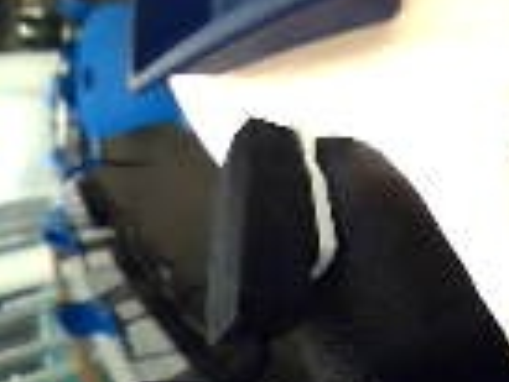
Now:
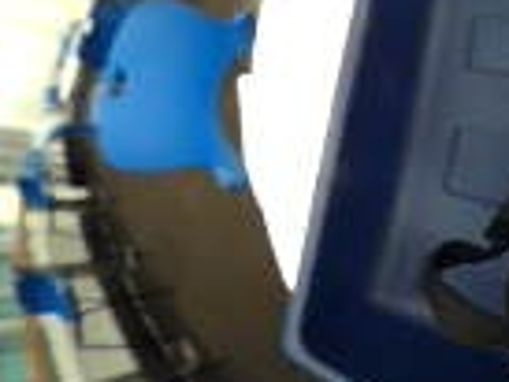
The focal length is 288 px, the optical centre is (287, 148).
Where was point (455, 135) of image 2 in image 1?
out of view
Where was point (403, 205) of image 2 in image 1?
[221, 4]
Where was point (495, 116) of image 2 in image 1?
out of view
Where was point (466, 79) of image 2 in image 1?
out of view
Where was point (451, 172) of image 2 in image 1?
out of view
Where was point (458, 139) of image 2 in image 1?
out of view
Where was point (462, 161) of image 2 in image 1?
out of view
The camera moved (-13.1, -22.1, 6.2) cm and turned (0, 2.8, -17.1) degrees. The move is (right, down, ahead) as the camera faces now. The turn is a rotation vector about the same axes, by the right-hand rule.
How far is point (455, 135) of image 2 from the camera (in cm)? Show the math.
In image 1: out of view, so can't triangulate
Depth by eye ≈ 20.9 cm
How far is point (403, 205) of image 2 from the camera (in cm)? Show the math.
In image 1: (221, 4)
Lens distortion: too large to triangulate
Depth by eye ≈ 22.5 cm
